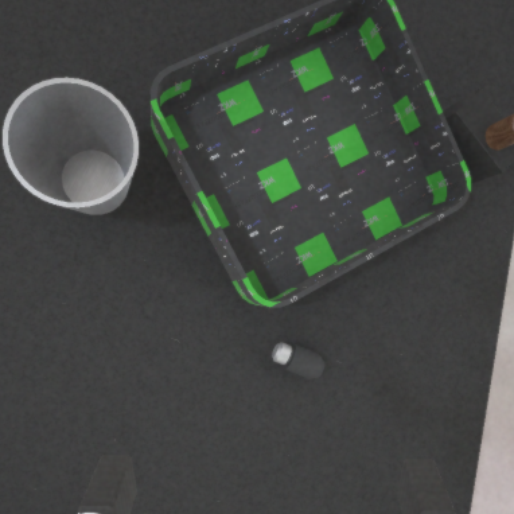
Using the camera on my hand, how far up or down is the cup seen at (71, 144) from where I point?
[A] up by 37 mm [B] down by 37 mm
A
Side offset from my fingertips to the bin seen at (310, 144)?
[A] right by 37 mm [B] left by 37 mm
A
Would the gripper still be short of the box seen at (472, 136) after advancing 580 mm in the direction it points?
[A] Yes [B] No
B
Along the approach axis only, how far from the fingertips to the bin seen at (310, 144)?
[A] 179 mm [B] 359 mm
B
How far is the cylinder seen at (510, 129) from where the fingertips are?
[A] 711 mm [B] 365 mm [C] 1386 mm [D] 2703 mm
B
